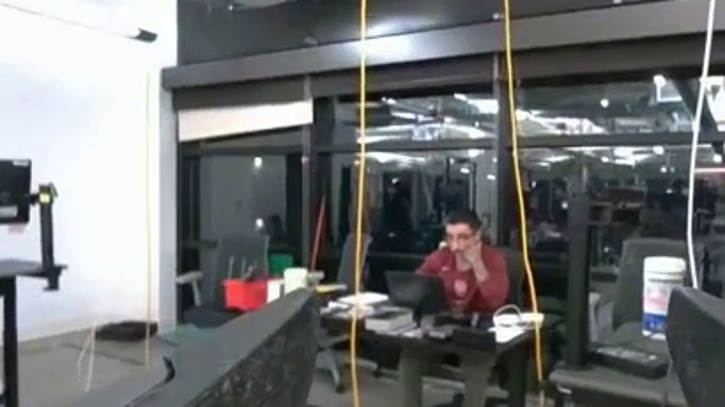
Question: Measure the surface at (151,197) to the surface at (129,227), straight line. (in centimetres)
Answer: 34

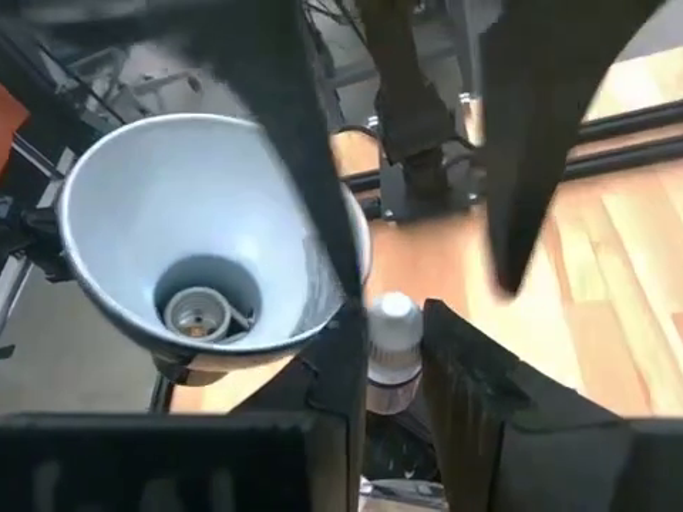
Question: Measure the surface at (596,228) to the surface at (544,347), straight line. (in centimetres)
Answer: 16

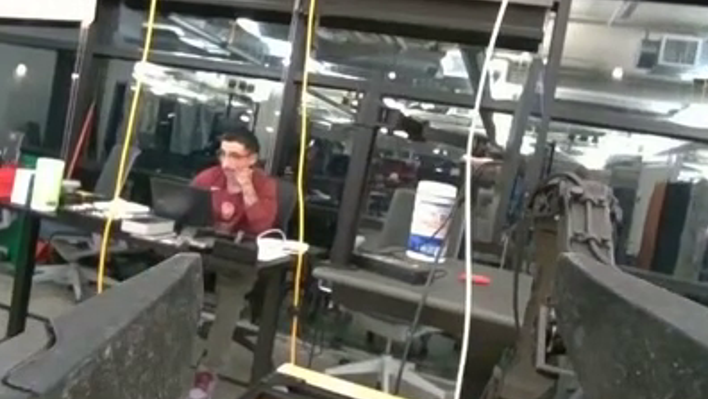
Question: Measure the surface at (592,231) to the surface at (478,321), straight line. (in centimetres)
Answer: 60

